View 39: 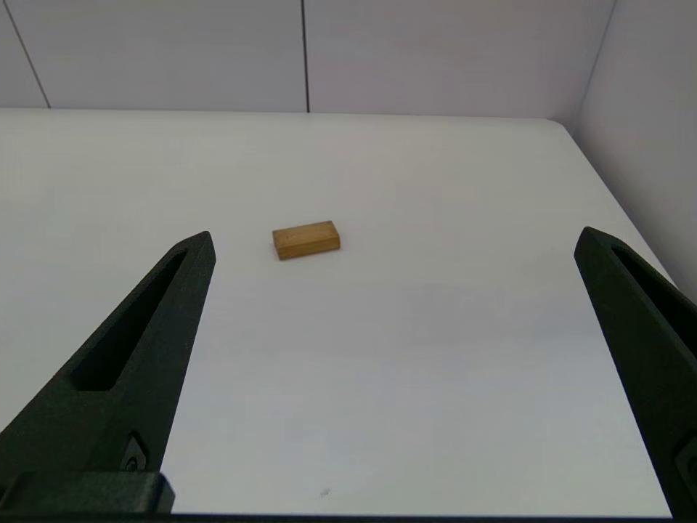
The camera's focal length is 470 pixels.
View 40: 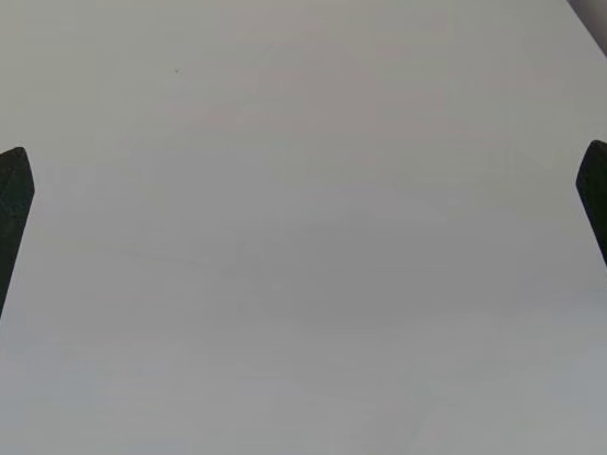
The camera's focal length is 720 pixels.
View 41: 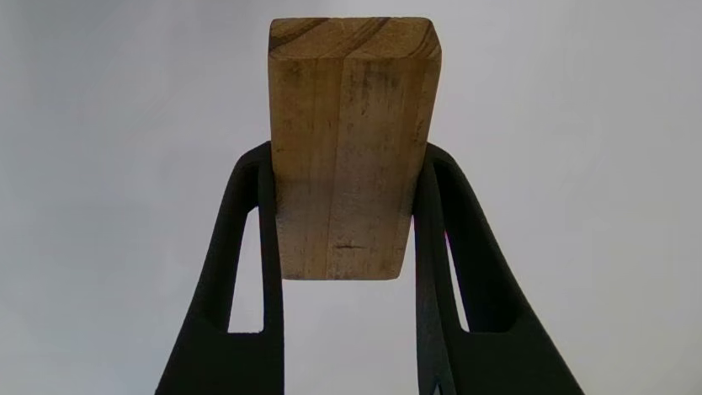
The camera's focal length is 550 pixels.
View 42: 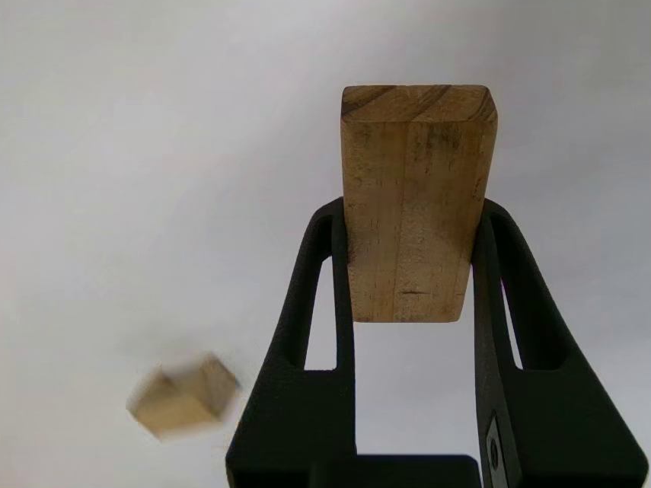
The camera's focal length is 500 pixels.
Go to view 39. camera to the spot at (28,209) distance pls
Close to 48.6 cm.

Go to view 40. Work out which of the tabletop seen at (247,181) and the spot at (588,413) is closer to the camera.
The nearer one is the spot at (588,413).

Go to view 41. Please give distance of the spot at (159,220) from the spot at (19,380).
Looks like 15.6 cm.

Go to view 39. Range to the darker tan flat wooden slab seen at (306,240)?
Its depth is about 44.6 cm.

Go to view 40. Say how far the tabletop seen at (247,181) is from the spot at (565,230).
That's roughly 19.9 cm.

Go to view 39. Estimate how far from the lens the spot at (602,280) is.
The spot at (602,280) sits about 11.2 cm away.

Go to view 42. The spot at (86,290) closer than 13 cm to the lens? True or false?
False

